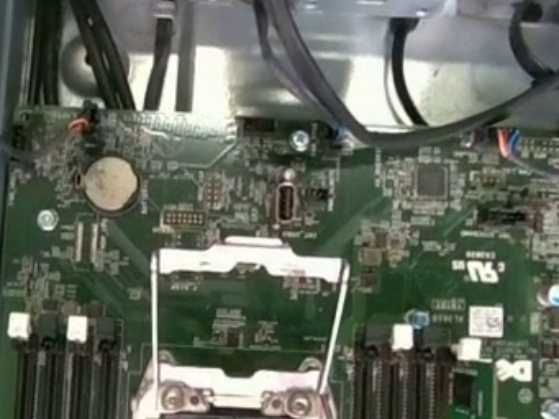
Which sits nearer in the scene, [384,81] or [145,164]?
[145,164]

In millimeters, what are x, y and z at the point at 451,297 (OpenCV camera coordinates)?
(65, 34, 253)

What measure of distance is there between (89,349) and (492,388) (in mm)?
139

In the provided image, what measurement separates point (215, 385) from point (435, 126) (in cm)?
12.8

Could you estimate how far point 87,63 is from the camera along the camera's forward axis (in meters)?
0.269

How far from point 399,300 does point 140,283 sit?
0.098m

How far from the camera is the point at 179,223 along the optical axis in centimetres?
24.5

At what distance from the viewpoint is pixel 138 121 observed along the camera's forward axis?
25.1cm

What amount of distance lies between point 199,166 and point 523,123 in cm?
13.6

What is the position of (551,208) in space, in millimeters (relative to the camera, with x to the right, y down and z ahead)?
(105, 0, 263)

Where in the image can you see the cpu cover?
[246, 259]

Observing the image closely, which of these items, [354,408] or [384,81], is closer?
[354,408]

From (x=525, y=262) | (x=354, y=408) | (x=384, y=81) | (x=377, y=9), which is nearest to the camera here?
(x=377, y=9)

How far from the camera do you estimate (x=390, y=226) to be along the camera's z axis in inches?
10.03

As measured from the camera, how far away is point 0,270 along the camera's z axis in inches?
9.28

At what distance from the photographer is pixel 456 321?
25.1 centimetres

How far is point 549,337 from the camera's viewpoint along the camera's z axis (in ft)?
0.834

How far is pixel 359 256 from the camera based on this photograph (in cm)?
25.1
